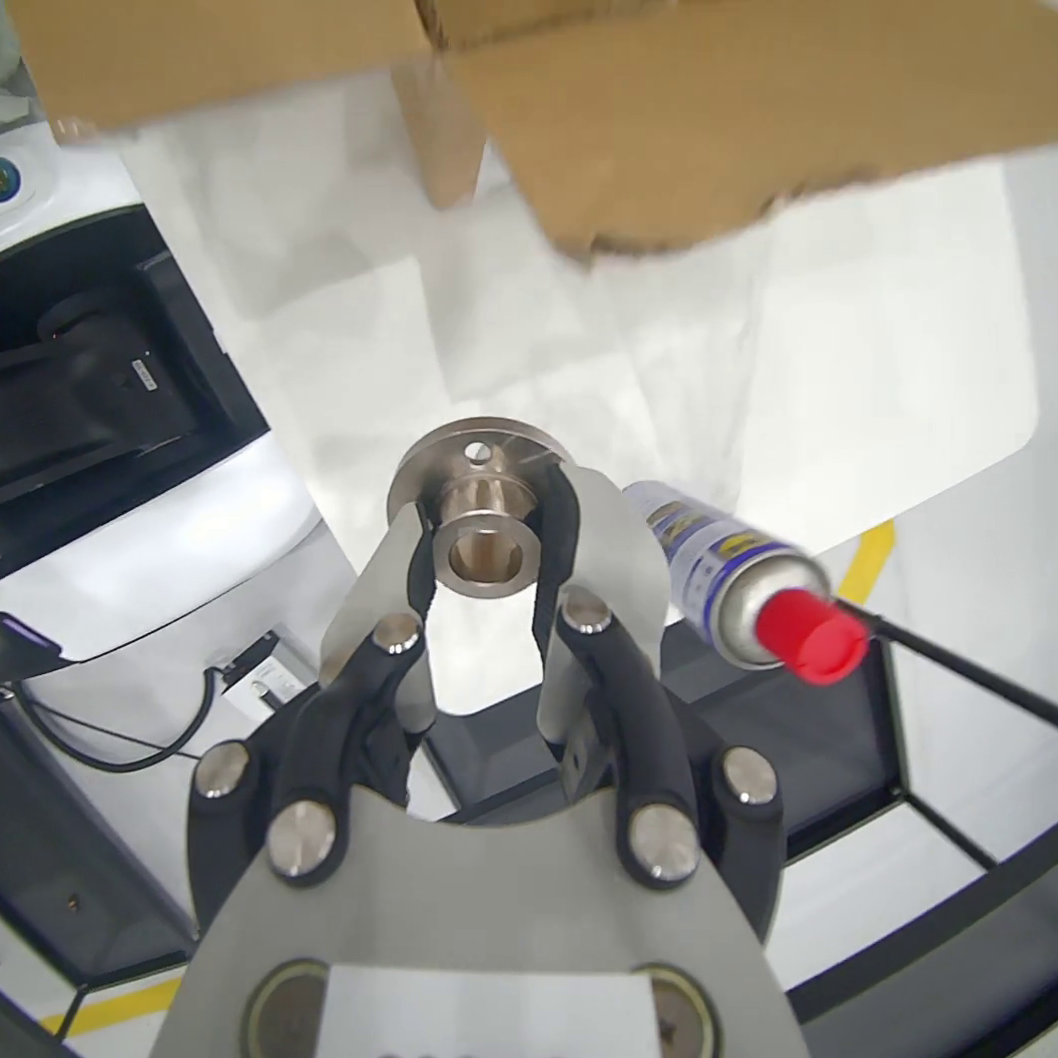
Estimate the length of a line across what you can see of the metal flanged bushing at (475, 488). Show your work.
Real size ≈ 4.6 cm
Endpoints: (448, 587), (495, 418)
Size in the image = √((495 - 448)² + (587 - 418)²) = 175 px
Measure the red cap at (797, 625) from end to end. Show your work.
Real size ≈ 4.4 cm
Endpoints: (767, 602), (854, 667)
Size in the image = √((854 - 767)² + (667 - 602)²) = 109 px
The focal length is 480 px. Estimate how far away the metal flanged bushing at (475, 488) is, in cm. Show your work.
Depth = focal length · real size / size in the image = 480 · 4.6 / 175 = 12.6 cm
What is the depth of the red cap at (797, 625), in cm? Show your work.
Depth = focal length · real size / size in the image = 480 · 4.4 / 109 = 19.4 cm
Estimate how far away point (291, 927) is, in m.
0.051
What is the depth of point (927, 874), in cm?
146.0
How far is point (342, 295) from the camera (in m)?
0.314
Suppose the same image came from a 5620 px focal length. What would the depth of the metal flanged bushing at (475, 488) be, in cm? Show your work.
Depth = focal length · real size / size in the image = 5620 · 4.6 / 175 = 147.7 cm
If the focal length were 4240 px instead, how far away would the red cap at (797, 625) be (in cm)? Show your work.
Depth = focal length · real size / size in the image = 4240 · 4.4 / 109 = 171.2 cm
